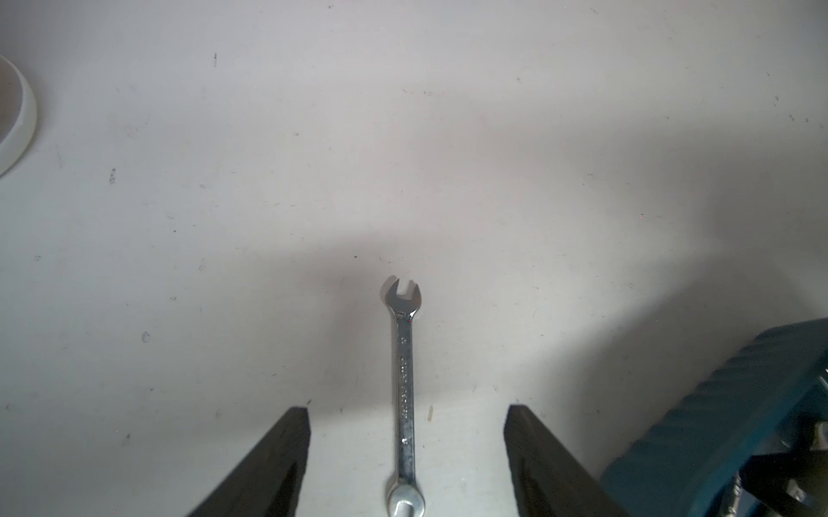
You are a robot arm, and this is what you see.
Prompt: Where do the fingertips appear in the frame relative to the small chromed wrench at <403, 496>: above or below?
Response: above

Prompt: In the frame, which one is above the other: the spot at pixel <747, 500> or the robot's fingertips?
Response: the robot's fingertips

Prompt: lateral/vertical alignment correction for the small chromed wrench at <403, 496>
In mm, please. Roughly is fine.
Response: left: 3 mm, down: 89 mm

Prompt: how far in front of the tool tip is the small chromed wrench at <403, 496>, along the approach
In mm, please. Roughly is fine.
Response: 20 mm

